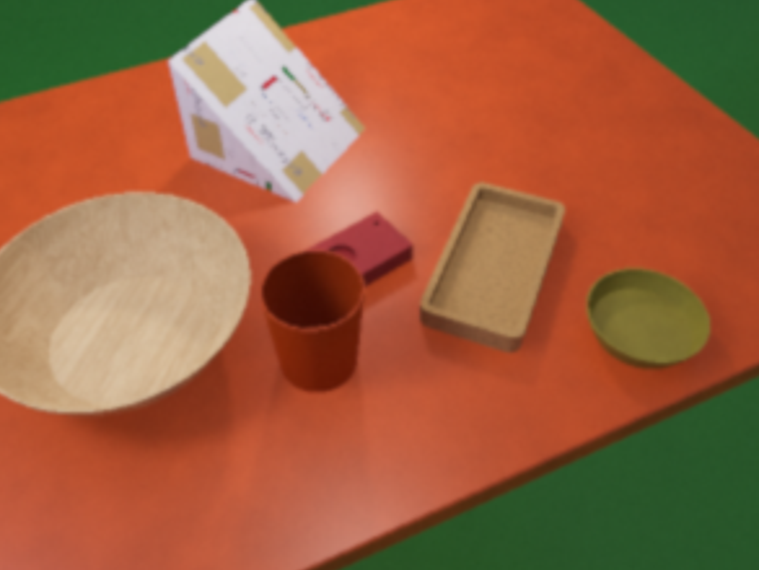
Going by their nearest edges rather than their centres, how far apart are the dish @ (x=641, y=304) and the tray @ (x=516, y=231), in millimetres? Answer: around 43 mm
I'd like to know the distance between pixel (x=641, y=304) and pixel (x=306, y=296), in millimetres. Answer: around 315 mm
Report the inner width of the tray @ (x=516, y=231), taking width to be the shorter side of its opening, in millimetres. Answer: around 84 mm
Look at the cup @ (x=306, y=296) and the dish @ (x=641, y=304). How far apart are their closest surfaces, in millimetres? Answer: around 207 mm
